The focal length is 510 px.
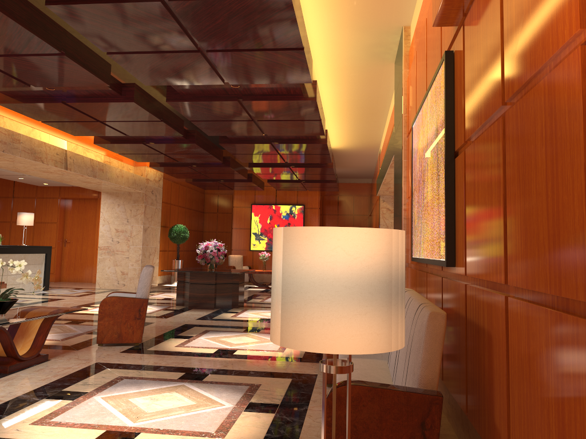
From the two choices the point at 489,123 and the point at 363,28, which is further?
the point at 363,28

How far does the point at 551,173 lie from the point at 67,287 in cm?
1475

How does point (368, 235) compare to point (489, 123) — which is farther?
point (489, 123)

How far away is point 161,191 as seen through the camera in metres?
15.7

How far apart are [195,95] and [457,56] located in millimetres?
4667

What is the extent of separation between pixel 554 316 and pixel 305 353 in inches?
181

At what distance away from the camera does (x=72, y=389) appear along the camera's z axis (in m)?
4.26

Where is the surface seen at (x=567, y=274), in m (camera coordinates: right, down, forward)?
(0.85, 0.23, 1.56)

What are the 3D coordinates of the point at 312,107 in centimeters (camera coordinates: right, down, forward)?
(28, -133, 738)

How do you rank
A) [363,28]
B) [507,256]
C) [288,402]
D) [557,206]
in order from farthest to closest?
[363,28], [288,402], [507,256], [557,206]

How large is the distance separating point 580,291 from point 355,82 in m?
7.80

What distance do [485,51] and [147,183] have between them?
13.1 m

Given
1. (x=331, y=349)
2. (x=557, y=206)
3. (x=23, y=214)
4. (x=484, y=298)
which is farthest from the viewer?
(x=23, y=214)

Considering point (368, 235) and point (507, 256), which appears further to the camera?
point (507, 256)

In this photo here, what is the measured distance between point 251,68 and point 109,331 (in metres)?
3.54

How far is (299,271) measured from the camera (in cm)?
116

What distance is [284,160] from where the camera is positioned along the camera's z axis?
12.0m

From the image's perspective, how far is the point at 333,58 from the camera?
785 centimetres

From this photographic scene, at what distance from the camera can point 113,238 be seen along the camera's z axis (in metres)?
14.4

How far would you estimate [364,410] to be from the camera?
93.5 inches

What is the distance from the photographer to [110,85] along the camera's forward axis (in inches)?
276

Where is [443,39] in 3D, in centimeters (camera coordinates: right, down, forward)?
(114, -122, 386)

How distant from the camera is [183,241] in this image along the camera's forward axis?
54.3 feet
